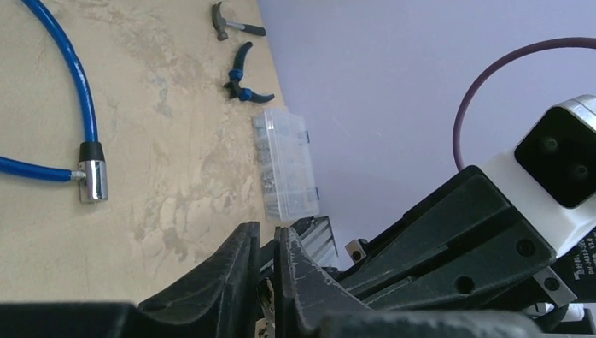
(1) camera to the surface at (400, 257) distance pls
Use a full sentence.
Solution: The estimated depth of the surface at (400, 257) from the camera is 177 mm.
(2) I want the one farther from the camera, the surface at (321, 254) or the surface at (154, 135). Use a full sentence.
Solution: Depth comparison of the surface at (321, 254) and the surface at (154, 135): the farther is the surface at (321, 254).
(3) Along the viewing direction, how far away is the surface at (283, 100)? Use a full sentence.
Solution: The surface at (283, 100) lies at roughly 798 mm from the camera.
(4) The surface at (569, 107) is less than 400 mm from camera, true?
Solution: Yes.
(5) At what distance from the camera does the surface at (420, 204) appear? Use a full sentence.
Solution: Measured from the camera, the surface at (420, 204) is 211 mm away.
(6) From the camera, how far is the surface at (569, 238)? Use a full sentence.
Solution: The z-distance from the camera to the surface at (569, 238) is 178 mm.
